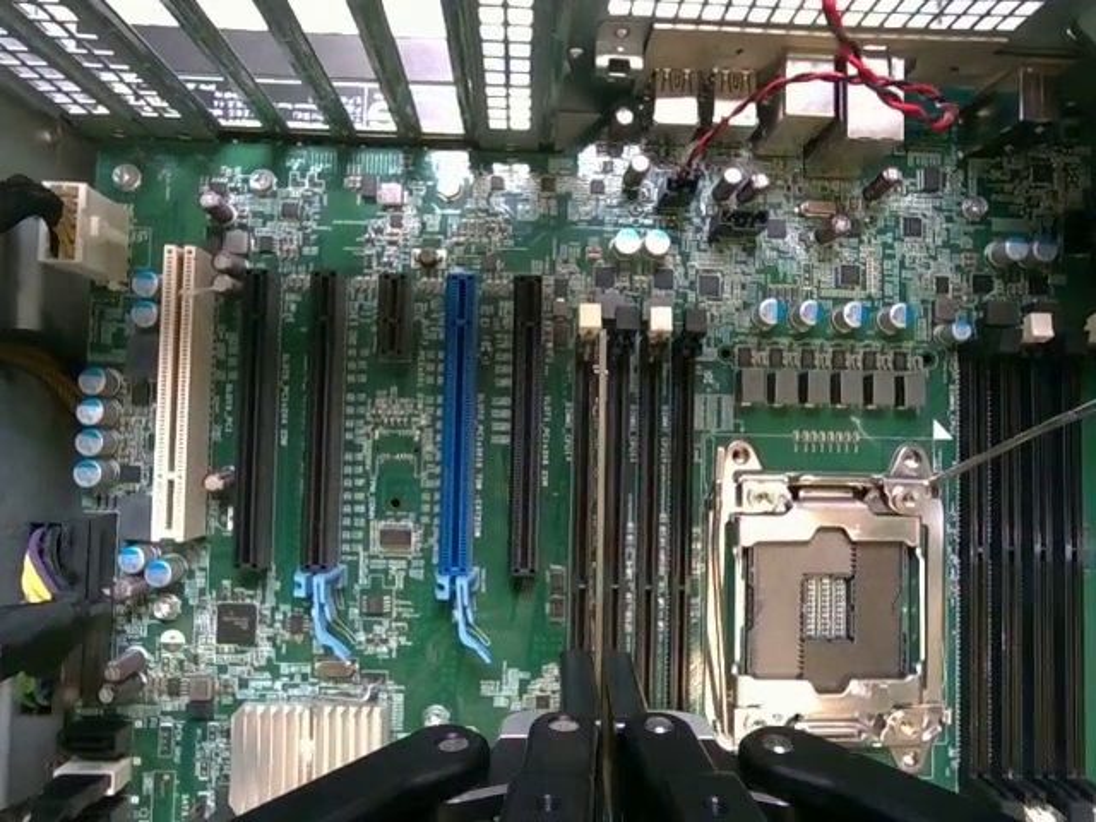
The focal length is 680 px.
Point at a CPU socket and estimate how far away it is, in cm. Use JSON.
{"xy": [824, 637], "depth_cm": 21.3}
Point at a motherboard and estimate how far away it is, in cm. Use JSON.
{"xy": [439, 418], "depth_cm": 21.3}
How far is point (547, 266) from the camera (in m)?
0.216
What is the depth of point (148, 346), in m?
0.206
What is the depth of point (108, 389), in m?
0.204
